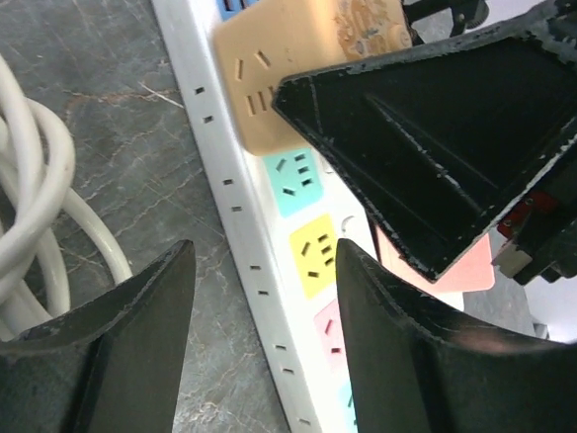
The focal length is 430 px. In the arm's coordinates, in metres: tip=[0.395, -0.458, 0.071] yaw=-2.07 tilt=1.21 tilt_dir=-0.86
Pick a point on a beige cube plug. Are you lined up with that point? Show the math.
Beige cube plug: at (328, 22)
Where the gripper would land if lowered vertically: (177, 257)
Offset right in the image ≈ 0.000 m
Offset up in the image ≈ 0.072 m
Image right, in the arm's axes = (cos(yaw), sin(yaw)) = (cos(-2.07), sin(-2.07)) = (-0.479, -0.878)
Image up, in the arm's axes = (-sin(yaw), cos(yaw)) = (0.878, -0.479)
Move = offset right × image right + offset up × image up = 0.000 × (-0.479, -0.878) + 0.072 × (0.878, -0.479) = (0.063, -0.034) m
New position = tip + move = (0.395, -0.458) + (0.063, -0.034) = (0.458, -0.492) m
Distance to move = √(0.063² + (-0.034)²) = 0.072 m
Lined up (within 0.02 m)? 0.072 ≥ 0.02, so no
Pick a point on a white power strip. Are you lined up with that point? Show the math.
White power strip: at (313, 386)
Where the gripper would land if lowered vertically: (177, 257)
Offset right in the image ≈ 0.062 m
Offset up in the image ≈ -0.061 m
Image right, in the arm's axes = (cos(yaw), sin(yaw)) = (cos(-2.07), sin(-2.07)) = (-0.479, -0.878)
Image up, in the arm's axes = (-sin(yaw), cos(yaw)) = (0.878, -0.479)
Move = offset right × image right + offset up × image up = 0.062 × (-0.479, -0.878) + (-0.061) × (0.878, -0.479) = (-0.083, -0.025) m
New position = tip + move = (0.395, -0.458) + (-0.083, -0.025) = (0.312, -0.483) m
Distance to move = √((-0.083)² + (-0.025)²) = 0.087 m
Lined up (within 0.02 m)? 0.087 ≥ 0.02, so no
